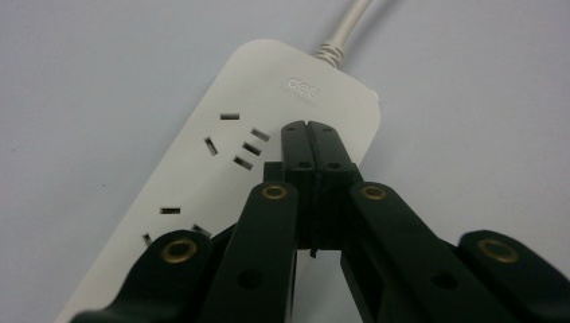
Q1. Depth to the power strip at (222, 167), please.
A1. Somewhere near 11.3 cm.

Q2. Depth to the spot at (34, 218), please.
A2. Somewhere near 14.1 cm.

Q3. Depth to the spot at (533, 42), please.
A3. Somewhere near 15.7 cm.

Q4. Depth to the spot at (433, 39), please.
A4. Somewhere near 15.8 cm.

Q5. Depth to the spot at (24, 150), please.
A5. Somewhere near 14.8 cm.

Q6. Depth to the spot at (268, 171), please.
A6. Somewhere near 9.2 cm.

